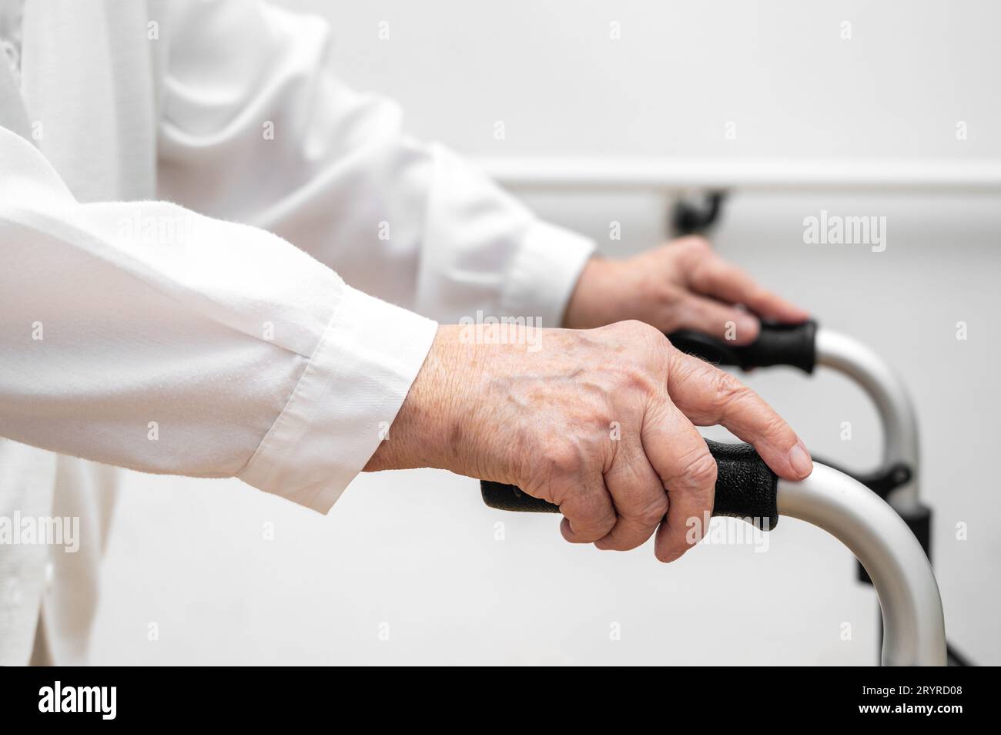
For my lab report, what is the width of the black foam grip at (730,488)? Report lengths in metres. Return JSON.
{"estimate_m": 0.030}

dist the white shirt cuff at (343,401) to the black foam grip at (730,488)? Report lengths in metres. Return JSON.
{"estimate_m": 0.157}

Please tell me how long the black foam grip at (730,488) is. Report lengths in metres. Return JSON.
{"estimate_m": 0.116}

